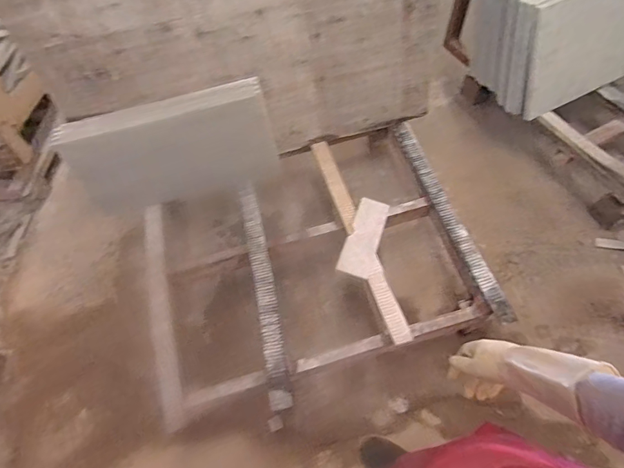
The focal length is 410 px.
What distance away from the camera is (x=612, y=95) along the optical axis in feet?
5.108

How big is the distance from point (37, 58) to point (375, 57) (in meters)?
0.955

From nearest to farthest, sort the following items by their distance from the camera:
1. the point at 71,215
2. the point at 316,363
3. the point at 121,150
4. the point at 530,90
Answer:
the point at 316,363 < the point at 121,150 < the point at 530,90 < the point at 71,215

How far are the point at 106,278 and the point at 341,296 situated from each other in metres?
0.836

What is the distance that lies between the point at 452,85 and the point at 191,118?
1.387m

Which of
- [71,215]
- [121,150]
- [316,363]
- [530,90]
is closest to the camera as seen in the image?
[316,363]

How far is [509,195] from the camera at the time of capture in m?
1.616

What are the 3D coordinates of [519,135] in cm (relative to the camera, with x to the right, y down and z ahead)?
(85.5, -40.4, 163.6)

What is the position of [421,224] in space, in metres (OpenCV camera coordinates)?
(0.391, -0.033, 1.443)

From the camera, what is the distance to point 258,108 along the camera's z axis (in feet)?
4.503

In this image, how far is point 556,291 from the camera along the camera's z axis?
4.319 feet

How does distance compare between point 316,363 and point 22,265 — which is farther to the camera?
point 22,265

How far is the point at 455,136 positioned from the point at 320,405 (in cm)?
124.8

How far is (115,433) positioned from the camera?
4.087 feet

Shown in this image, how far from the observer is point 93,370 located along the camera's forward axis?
133.6 centimetres

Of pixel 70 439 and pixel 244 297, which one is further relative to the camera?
pixel 244 297

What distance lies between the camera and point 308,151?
1529 mm

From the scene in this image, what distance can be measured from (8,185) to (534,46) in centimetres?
203.7

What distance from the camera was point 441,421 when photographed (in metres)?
1.151

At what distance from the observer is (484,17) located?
4.783ft

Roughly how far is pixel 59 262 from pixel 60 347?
0.328 meters

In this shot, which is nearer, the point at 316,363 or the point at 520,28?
the point at 316,363

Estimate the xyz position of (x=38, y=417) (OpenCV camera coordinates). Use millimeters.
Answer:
(-813, 547, 1278)
